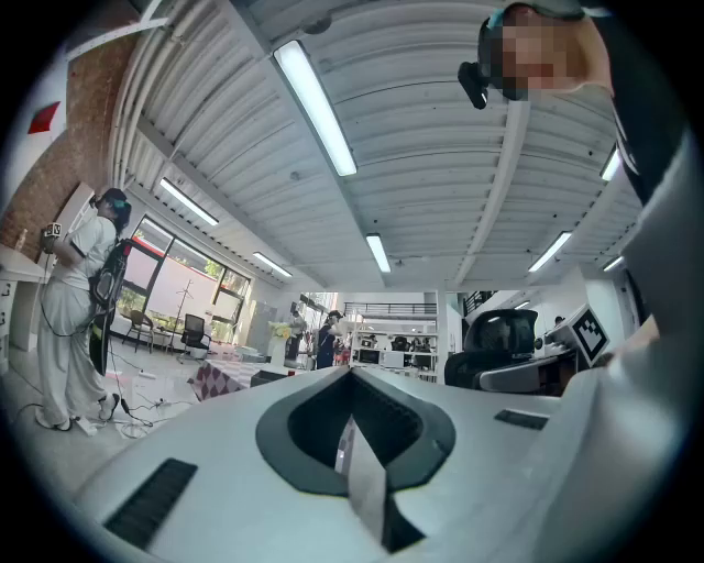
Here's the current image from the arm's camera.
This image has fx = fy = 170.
Q1. What is the depth value of point (339,189)?
A1. 1.83m.

Q2. Estimate how far point (264,165) lies from point (227,351) in the physical scene.
A2. 4.55m.

Q3. Any idea how far point (421,242) is from point (457,257)?
A3. 1.03m.

Q4. At what distance from the camera does point (227,351) appear?
A4. 3.70m.

Q5. Does point (393,357) appear closer to the camera than point (264,165) in this picture? Write 1 for yes and 0 for no.
A5. 0

Q6. Is point (457,257) at a shallower depth than point (254,263)? Write 1 for yes and 0 for no.
A6. 1

